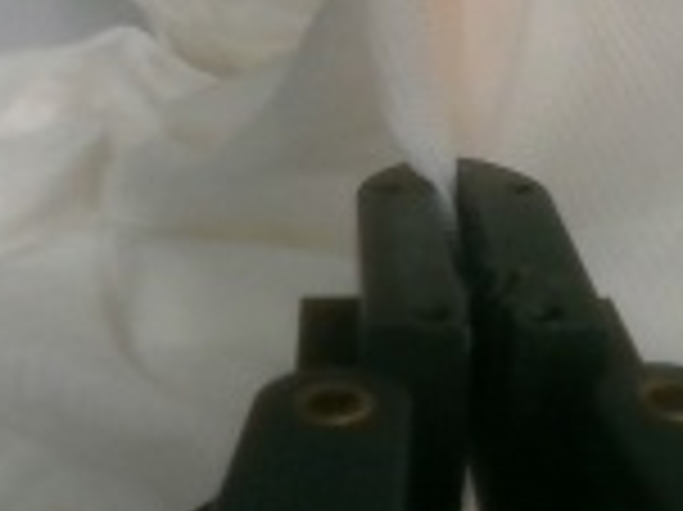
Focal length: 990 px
- The surface at column 468, row 101 nearer to the lens than the surface at column 477, row 458? Reply YES or NO.
- NO
- In the actual world, the surface at column 178, row 228 is how far from the surface at column 97, row 65 in inches?
- Just about 1.6 in.
- How far is the surface at column 11, row 413 from where the picture was taken in inches?
- Roughly 7.2 in.
- Would the surface at column 178, row 228 be more than 3 in from the camera in this shot? Reply YES or NO.
- YES
- Estimate the distance from the camera to the surface at column 97, row 65. Measure in inches.
- Estimated at 7.9 in.
- Estimate depth: the surface at column 305, row 160. Measure in inches.
- I'd estimate 6.8 in.
- Camera distance of the surface at column 165, row 124 in inches?
- The depth is 7.8 in.
